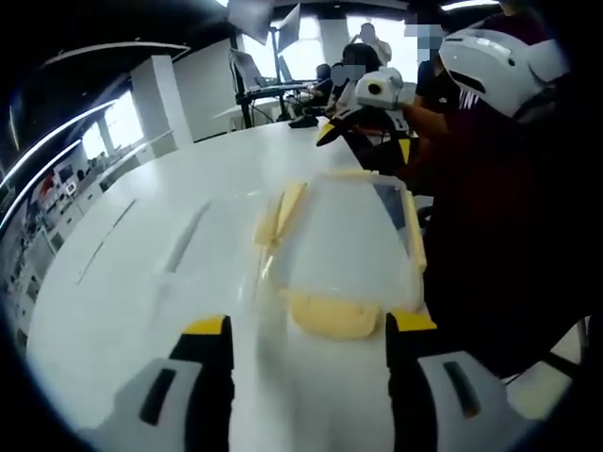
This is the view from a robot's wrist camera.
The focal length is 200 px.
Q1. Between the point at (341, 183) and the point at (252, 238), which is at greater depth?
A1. The point at (341, 183).

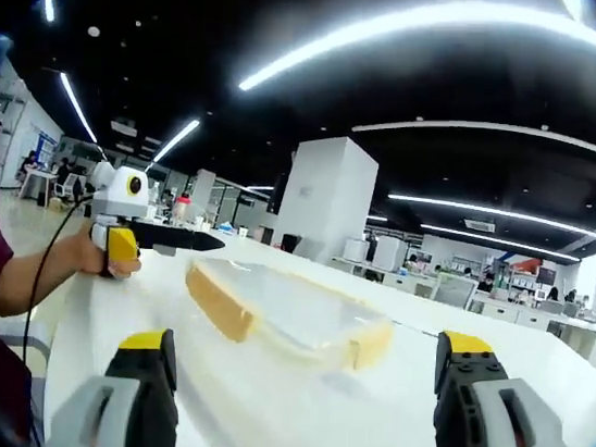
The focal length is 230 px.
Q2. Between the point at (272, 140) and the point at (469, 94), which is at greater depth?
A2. The point at (272, 140).

